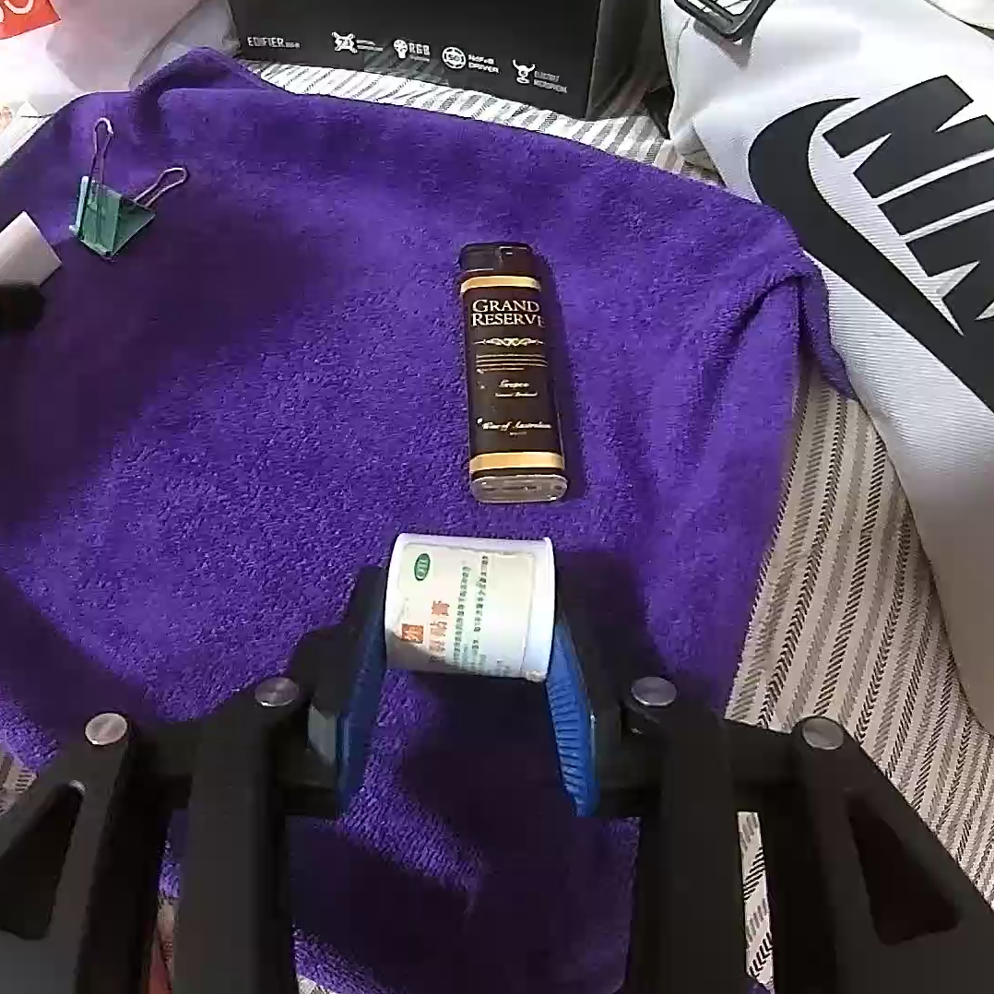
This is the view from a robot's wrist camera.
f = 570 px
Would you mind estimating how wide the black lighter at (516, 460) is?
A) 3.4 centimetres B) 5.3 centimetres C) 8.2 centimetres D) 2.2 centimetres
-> D)
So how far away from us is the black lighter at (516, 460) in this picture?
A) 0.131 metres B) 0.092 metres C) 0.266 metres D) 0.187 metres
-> A)
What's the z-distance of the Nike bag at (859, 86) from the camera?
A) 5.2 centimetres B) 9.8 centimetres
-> B)
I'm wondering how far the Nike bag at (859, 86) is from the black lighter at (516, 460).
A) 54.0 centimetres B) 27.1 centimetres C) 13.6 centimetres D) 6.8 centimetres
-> C)
